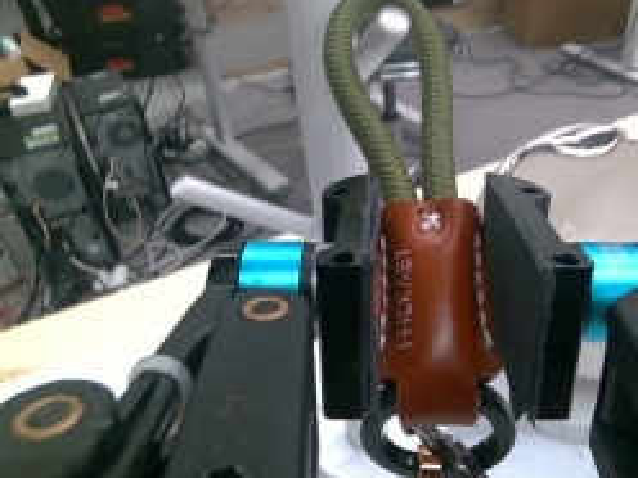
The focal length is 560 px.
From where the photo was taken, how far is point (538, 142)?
0.269m

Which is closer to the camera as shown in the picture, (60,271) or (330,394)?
(330,394)

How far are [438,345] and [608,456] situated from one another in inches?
1.18

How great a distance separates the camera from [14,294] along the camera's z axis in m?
1.440

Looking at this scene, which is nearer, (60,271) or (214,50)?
(60,271)

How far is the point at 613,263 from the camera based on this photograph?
0.260ft

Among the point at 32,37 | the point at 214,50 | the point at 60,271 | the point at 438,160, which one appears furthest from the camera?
the point at 32,37

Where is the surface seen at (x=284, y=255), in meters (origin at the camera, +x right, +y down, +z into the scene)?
(-0.005, 0.003, 0.094)

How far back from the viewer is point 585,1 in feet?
7.893

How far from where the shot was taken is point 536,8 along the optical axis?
7.844ft

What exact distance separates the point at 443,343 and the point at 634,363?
0.034 m

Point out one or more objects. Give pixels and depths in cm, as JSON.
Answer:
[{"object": "keychain", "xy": [428, 296], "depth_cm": 9.5}]

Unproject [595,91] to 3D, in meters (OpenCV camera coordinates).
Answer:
(1.079, -0.577, 2.050)

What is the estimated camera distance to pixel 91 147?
149.2 cm

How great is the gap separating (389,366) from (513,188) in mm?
39

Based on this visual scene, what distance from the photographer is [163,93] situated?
7.416 ft

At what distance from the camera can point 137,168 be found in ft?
5.200

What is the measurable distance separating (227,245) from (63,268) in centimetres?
38.9
